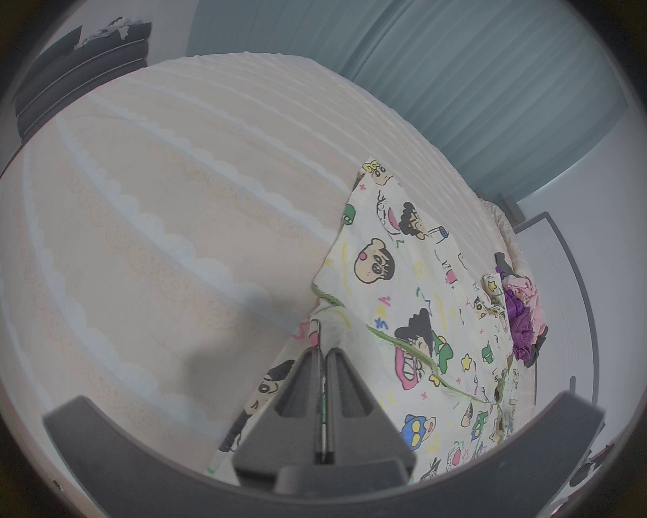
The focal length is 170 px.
1. What distance separates the spot at column 429, row 116 from the camera? [m] Roughly is fine.
Around 0.87 m.
2. Measured from the camera, is the spot at column 371, row 120 farther than the spot at column 208, row 389? (yes/no)
Yes.
3. Tell me: the spot at column 255, row 291 or the spot at column 447, row 155, which is nearer the camera?
The spot at column 255, row 291.
4. Please report the distance between the lens and the spot at column 313, row 260. [m] Roughly is fine.
Around 0.13 m.
5. Next, the distance between the spot at column 255, row 291 and the spot at column 371, row 120. [m] Roughly is fine.
Around 0.52 m.
6. How far does the camera sit from the spot at column 393, row 150? [m] Roughly is fine.
Around 0.34 m.
